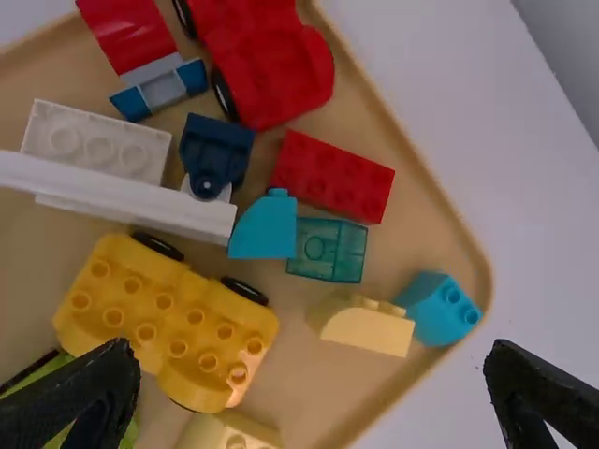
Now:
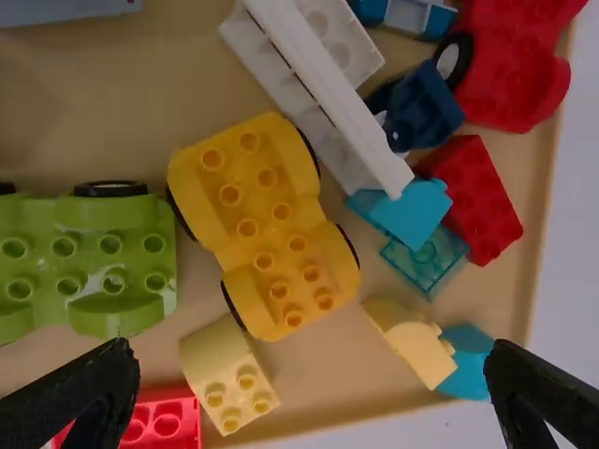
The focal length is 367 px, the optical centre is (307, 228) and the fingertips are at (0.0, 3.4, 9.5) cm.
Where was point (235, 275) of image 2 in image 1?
[162, 374]
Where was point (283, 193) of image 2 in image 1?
[152, 287]
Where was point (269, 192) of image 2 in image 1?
[141, 294]
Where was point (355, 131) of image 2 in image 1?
[160, 211]
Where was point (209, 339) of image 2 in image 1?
[191, 436]
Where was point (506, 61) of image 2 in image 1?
[261, 62]
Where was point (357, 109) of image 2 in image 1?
[150, 193]
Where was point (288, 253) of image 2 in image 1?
[193, 329]
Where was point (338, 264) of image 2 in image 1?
[240, 310]
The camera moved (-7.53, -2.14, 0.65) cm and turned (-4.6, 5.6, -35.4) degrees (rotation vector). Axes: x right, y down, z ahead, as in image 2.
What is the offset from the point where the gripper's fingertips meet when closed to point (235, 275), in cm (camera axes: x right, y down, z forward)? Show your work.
Match in image 1: (162, 374)
Lens distortion: small
With the camera's turn undone = (162, 374) rotated by (4.6, -5.6, 35.4) degrees = (72, 225)
Parallax in x = 72 - 235 = -163 px
Pixels from centre = 72 - 307 = -235 px
Depth = (focal length · move right - pixels from centre · move ahead) / parallax = (367 · (-7.53) - (-235) · 0.65) / (-163) = (-2763.51 - (-152.75)) / (-163) = -2610.76 / (-163) = 16.0 cm
Right of the camera = (x - centre x) · depth / focal length = (235 - 307) · 16.0 / 367 = -3.1 cm
Down from the camera = (y - centre y) · depth / focal length = (275 - 228) · 16.0 / 367 = 2.0 cm
From the fingertips = (right, down, depth) - fingertips = (-3.1, 2.0, 16.0) - (0.0, 3.4, 9.5) = (-3.1, -1.4, 6.5) cm
Would closing now pinch that exact spot? no
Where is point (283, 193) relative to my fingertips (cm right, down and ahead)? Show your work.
Match in image 1: (152, 287)
Lens distortion: small
With the camera's turn undone = (152, 287) rotated by (4.6, -5.6, 35.4) degrees = (113, 145)
Parallax in x = 113 - 283 = -170 px
Pixels from centre = 113 - 307 = -194 px
Depth = (focal length · move right - pixels from centre · move ahead) / parallax = (367 · (-7.53) - (-194) · 0.65) / (-170) = (-2763.51 - (-126.1)) / (-170) = -2637.41 / (-170) = 15.5 cm
Right of the camera = (x - centre x) · depth / focal length = (283 - 307) · 15.5 / 367 = -1.0 cm
Down from the camera = (y - centre y) · depth / focal length = (193 - 228) · 15.5 / 367 = -1.5 cm
From the fingertips = (right, down, depth) - fingertips = (-1.0, -1.5, 15.5) - (0.0, 3.4, 9.5) = (-1.0, -4.9, 6.0) cm
Would closing now pinch that exact spot? no
